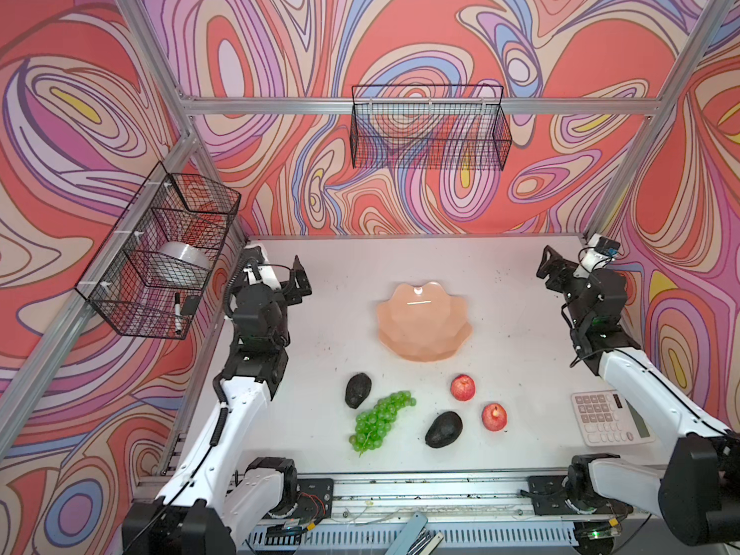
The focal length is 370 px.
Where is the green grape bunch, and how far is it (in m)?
(372, 425), 0.798 m
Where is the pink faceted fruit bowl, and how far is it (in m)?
(426, 322), 1.005 m
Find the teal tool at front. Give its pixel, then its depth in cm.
(414, 538), 67.7 cm
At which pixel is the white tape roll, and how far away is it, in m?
(176, 264), 0.709 m
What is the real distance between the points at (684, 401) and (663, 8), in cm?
82.9
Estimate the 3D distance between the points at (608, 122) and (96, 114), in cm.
117.6
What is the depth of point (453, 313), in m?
1.023
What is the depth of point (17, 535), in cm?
52.3
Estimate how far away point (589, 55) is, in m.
0.863
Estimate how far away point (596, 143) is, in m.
1.033
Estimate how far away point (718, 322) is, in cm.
78.3
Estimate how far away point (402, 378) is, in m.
0.916
